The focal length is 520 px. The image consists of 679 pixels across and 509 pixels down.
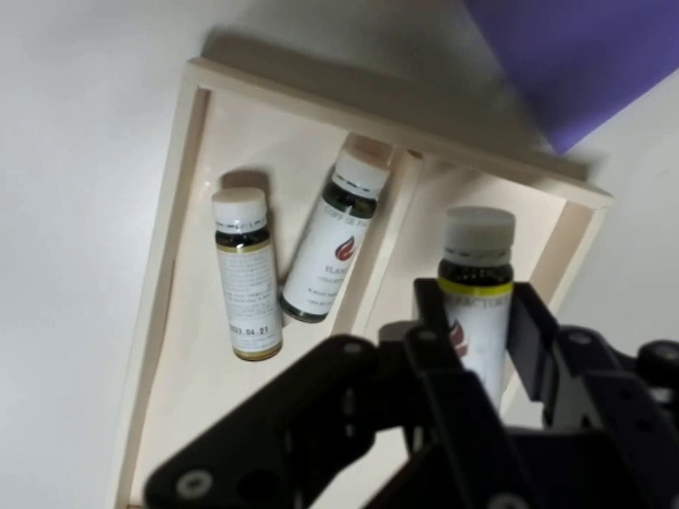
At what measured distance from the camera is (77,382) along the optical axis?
27.2 cm

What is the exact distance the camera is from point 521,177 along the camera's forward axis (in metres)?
0.214

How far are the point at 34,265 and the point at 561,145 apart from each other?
24.4cm

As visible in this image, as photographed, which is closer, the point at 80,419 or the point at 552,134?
the point at 552,134

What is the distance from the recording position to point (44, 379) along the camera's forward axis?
27.0 centimetres

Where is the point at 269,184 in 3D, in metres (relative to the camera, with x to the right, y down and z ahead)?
(-0.030, -0.031, 0.230)

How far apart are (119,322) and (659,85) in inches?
10.74

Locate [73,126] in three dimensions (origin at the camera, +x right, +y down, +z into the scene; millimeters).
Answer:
(-107, -52, 219)

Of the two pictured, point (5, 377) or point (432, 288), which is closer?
point (432, 288)

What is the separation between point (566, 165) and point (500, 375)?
0.122m

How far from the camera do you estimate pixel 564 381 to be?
107mm

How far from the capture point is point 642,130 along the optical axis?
9.01 inches

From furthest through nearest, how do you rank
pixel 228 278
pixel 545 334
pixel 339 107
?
pixel 228 278, pixel 339 107, pixel 545 334

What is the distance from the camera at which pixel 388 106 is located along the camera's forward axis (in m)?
0.220

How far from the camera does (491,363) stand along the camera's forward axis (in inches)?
6.13

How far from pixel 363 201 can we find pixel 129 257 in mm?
112

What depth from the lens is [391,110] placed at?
0.725 ft

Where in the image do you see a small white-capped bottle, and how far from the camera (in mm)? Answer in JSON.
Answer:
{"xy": [482, 312], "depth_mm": 151}
